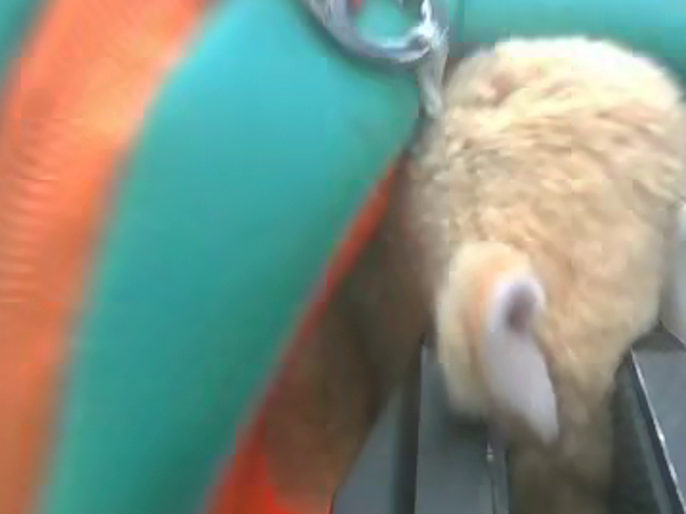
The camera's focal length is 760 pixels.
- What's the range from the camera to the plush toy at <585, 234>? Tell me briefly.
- That's 7.2 centimetres.
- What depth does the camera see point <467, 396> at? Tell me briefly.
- Close to 6.9 centimetres.
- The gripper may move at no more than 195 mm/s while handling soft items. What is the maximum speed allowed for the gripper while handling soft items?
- The maximum speed is 195 mm/s.
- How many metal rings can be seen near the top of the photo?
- There is one metal ring.
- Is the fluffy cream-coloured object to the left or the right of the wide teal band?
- Right
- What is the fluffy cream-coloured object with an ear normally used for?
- playing or cuddling
